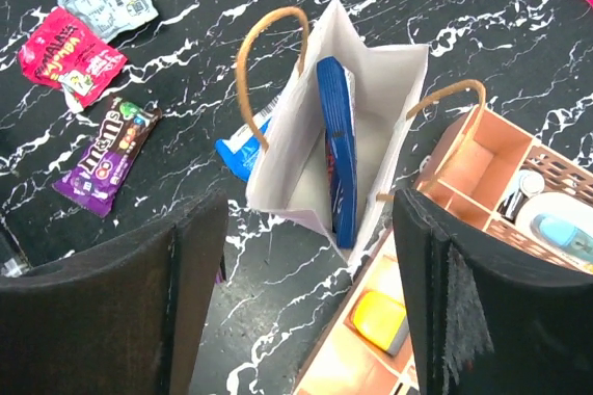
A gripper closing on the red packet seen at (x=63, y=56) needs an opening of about 10.1cm.
